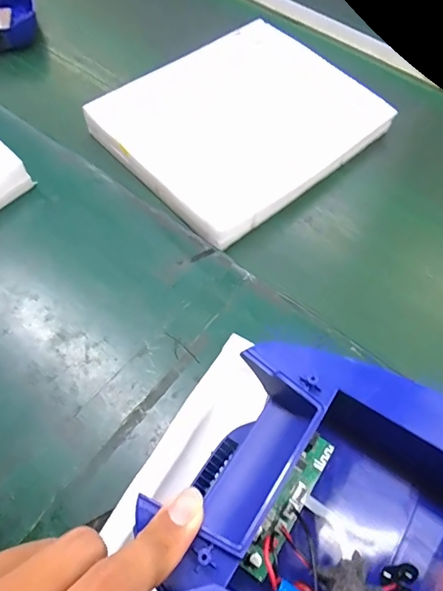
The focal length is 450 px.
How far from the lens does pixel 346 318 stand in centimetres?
74.3

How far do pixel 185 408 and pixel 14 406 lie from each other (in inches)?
6.95

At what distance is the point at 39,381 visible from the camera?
45.8 cm

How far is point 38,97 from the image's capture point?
715 millimetres

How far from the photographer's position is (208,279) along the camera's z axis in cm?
53.3

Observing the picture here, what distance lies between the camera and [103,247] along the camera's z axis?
0.55 m

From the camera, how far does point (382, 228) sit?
73.5cm

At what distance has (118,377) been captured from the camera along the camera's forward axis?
46.7 centimetres

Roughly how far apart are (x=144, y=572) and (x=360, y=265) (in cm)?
65.2

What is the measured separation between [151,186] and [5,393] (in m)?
0.30

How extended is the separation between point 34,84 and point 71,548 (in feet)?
2.47

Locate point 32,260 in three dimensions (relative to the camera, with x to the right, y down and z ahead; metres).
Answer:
(-0.221, -0.041, 0.524)

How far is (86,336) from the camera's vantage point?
48.7cm

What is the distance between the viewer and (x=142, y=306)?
0.51 m

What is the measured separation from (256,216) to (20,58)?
0.52m

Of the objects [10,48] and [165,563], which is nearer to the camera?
[165,563]

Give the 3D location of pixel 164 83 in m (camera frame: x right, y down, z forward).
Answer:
(-0.084, -0.315, 0.662)

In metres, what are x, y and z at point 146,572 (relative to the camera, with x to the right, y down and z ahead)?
(-0.028, 0.103, 0.167)

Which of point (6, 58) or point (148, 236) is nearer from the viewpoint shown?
point (148, 236)

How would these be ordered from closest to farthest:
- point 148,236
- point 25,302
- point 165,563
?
point 165,563, point 25,302, point 148,236

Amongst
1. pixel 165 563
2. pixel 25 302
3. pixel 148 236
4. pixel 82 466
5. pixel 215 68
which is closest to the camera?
pixel 165 563

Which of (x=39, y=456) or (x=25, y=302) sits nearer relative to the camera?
(x=39, y=456)

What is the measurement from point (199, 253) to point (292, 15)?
24.64 inches
